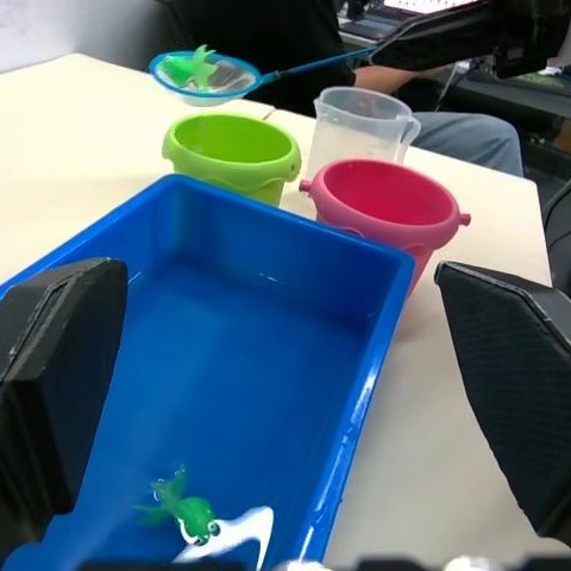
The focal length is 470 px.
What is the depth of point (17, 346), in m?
0.062
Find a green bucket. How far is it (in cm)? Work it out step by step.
Location: (243, 165)
Opposite edges: (170, 129), (298, 173)
Apparent span = √((298 − 170)² + (173 − 129)²) = 135 px
Actual span ≈ 11.7 cm
Distance = focal length × actual span / apparent span = 470 × 11.7 / 135 = 40.7 cm
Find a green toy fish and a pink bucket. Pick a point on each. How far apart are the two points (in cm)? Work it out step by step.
Green toy fish: pixel (193, 514), depth ≈ 22.1 cm
Pink bucket: pixel (381, 201), depth ≈ 40.9 cm
Offset in the image plane ≈ 22.7 cm
Depth offset = 40.9 − 22.1 = 18.8 cm
Total distance = √(offset in the image plane² + depth offset²) = √(22.7² + 18.8²) = 29.5 cm
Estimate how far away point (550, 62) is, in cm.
27.5
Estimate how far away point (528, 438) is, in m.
0.070
